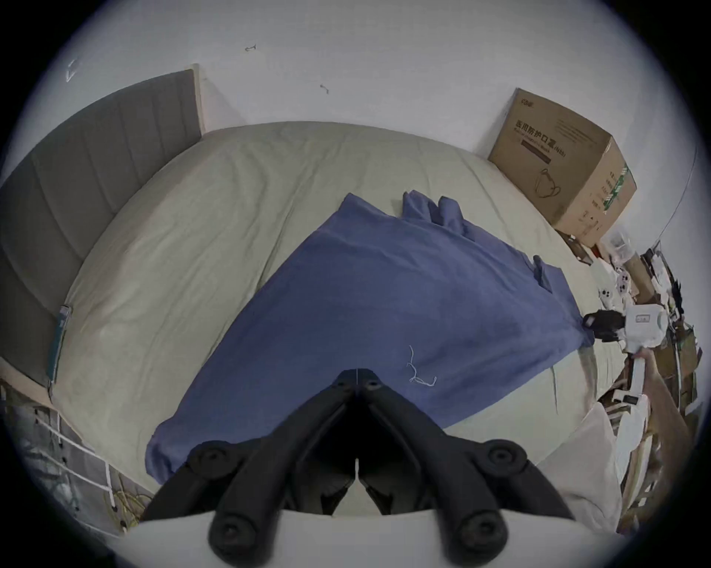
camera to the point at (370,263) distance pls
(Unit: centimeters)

29.1

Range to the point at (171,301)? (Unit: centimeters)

21.1

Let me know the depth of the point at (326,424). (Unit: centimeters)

6.7

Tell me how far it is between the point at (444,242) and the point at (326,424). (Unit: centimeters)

34.0

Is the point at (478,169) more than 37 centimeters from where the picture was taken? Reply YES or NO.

YES

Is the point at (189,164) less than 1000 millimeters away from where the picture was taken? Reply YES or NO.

YES

